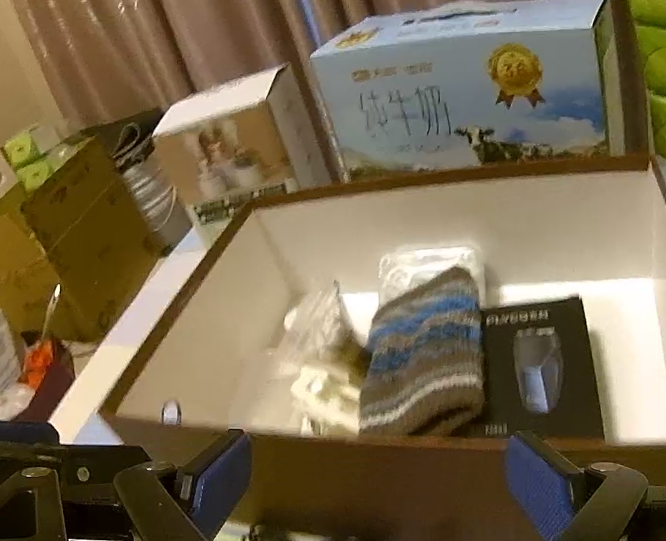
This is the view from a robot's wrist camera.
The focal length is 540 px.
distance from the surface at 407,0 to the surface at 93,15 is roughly 1016mm
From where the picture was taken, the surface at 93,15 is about 1527mm away.
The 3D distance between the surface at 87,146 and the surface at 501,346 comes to 1256mm.
